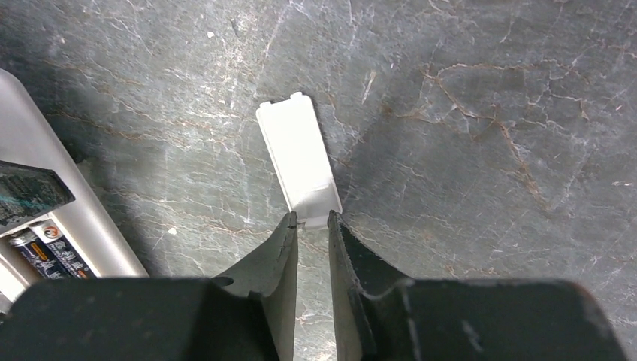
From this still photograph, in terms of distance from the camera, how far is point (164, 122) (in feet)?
0.469

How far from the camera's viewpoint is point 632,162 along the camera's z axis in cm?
13.0

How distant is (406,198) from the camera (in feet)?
0.477

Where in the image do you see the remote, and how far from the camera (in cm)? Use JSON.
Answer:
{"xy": [83, 204], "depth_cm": 14.1}

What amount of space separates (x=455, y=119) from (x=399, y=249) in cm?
6.5

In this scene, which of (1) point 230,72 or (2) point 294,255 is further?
(1) point 230,72

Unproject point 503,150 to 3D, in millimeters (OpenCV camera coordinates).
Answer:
(77, -13, 133)

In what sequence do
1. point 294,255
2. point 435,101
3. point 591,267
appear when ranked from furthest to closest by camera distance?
point 591,267
point 435,101
point 294,255

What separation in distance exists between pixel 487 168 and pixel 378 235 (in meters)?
0.055

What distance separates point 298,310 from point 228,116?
0.357ft

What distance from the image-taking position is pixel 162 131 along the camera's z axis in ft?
0.474

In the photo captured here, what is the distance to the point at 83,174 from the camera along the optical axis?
6.19 inches

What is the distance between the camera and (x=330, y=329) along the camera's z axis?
0.591 feet

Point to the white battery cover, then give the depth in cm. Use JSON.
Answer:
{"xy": [299, 161], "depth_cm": 14.2}

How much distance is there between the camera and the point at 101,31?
13.1cm

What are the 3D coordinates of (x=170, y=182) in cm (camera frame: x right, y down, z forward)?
(-7.0, 0.1, 15.4)

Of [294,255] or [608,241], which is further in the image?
[608,241]

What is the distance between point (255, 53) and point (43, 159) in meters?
0.098

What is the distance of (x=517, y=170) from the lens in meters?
0.136
